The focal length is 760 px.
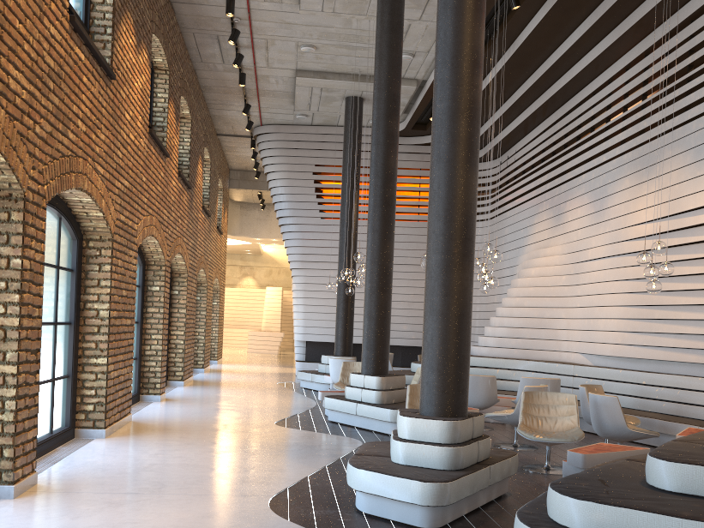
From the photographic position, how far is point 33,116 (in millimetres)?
5760

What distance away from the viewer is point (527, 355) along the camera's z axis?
41.6ft

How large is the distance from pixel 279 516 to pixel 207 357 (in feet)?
47.7

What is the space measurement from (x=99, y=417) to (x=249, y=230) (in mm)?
23264

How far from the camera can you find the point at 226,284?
128 ft

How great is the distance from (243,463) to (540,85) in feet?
29.1

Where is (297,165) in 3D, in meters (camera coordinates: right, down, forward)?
(-1.33, -2.38, 18.76)

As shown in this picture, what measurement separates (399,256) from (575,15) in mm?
8649

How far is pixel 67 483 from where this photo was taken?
6003 mm

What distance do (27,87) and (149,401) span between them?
288 inches

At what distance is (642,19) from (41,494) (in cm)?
881

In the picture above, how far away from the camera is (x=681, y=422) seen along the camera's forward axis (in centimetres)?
893

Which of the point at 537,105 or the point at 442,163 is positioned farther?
the point at 537,105

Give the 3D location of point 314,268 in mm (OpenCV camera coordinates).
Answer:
(-933, 127, 18820)

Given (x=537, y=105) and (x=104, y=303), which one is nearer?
(x=104, y=303)

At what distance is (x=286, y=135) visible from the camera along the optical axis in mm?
18713

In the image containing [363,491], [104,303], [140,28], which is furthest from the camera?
[140,28]

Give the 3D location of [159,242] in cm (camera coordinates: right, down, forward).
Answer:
(-290, -32, 1149)

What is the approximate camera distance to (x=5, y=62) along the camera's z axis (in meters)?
5.18

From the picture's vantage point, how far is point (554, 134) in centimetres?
1407

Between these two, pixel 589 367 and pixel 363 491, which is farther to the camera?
pixel 589 367

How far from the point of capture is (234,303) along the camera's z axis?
36.9m

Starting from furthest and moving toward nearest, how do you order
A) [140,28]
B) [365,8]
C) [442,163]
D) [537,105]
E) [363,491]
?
[537,105]
[365,8]
[140,28]
[442,163]
[363,491]
